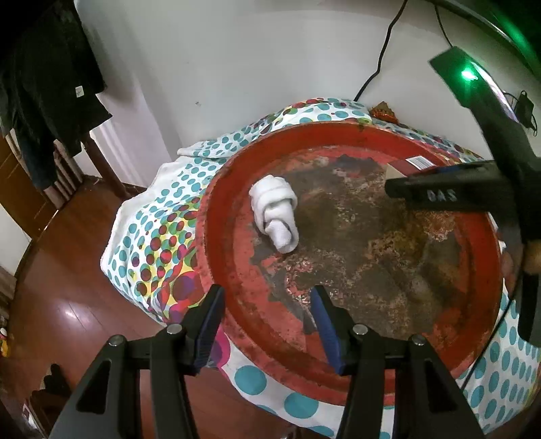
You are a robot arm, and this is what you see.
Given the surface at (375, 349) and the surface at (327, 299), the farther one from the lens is the surface at (327, 299).
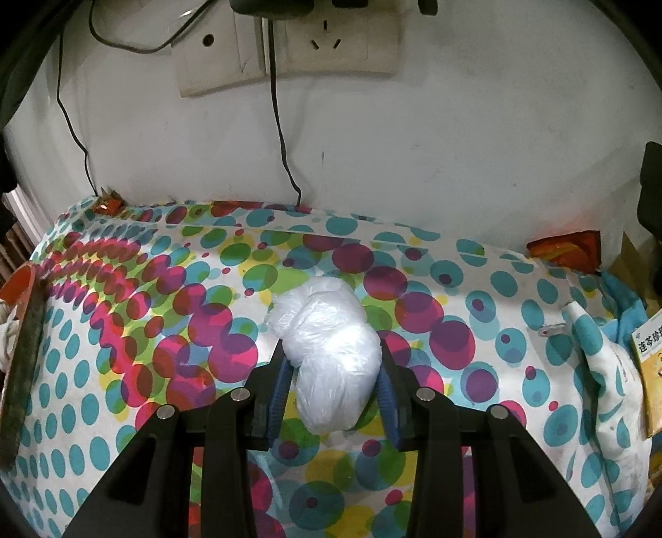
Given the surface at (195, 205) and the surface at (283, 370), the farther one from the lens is the surface at (195, 205).
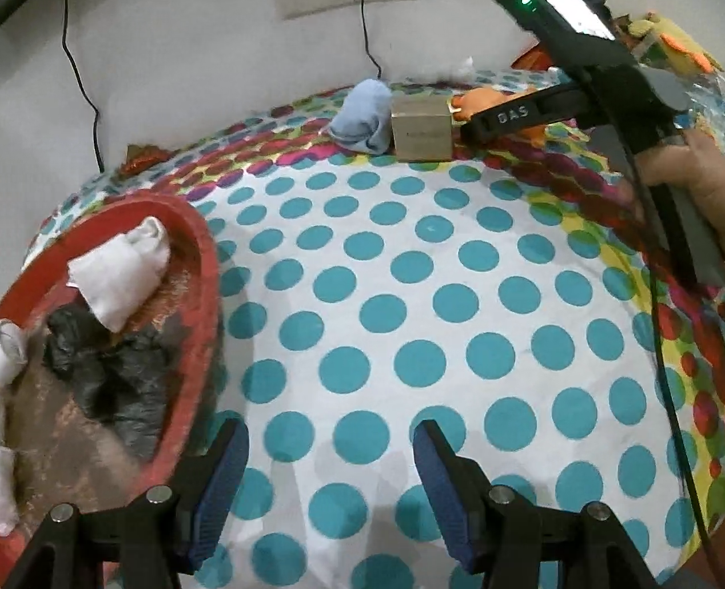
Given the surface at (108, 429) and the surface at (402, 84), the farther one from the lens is the surface at (402, 84).
